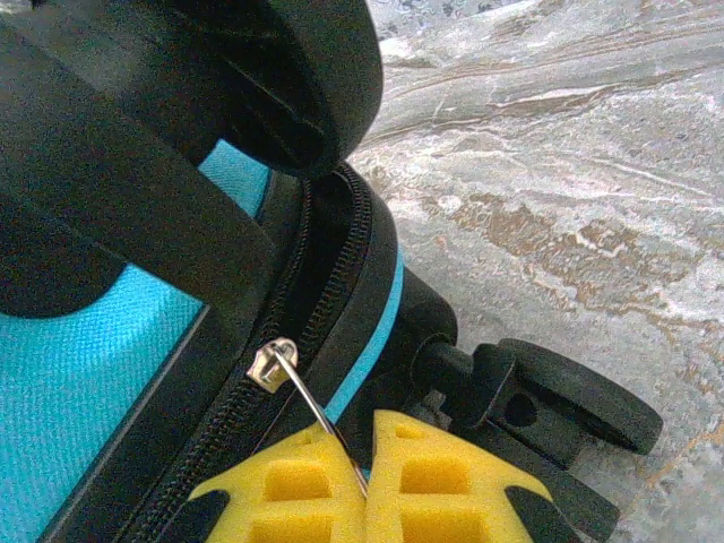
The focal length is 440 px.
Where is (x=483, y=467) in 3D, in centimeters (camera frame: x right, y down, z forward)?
(1.9, 3.1, 6.8)

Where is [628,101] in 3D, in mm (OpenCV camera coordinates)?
(144, -93, 238)

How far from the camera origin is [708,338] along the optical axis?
165 mm

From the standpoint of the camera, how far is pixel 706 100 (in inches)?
8.42

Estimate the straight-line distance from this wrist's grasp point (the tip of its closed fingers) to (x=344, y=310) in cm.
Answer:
3.4

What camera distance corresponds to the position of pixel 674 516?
0.145 metres

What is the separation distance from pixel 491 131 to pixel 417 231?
0.082 meters

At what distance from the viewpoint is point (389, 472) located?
0.068 metres

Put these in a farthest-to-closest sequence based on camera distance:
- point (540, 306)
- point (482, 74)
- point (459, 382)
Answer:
point (482, 74) → point (540, 306) → point (459, 382)

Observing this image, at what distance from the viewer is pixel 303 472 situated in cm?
7.2

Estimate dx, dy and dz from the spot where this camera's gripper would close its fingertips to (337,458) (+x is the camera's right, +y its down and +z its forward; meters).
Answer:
(-0.005, -0.005, -0.021)

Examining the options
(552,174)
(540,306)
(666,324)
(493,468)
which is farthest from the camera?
(552,174)

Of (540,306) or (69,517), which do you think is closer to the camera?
(69,517)

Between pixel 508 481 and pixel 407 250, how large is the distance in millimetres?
209

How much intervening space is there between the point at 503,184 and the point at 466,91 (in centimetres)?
10.1

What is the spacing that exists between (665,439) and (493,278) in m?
0.099

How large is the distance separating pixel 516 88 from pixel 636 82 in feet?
0.233

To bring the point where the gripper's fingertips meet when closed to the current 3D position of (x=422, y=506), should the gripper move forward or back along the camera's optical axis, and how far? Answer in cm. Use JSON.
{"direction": "back", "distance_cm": 3.4}

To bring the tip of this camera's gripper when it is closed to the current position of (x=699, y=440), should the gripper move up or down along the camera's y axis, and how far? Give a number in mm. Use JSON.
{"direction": "down", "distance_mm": 23}

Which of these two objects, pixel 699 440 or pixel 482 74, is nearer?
pixel 699 440

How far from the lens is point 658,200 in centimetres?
20.1

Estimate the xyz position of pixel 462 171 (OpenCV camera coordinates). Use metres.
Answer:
(0.062, -0.063, 0.277)

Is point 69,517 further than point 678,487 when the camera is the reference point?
No

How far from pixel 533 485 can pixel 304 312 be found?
0.218 feet

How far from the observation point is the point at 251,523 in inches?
2.27

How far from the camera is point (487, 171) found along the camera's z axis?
0.873 ft

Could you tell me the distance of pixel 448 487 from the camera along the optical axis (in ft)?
0.237
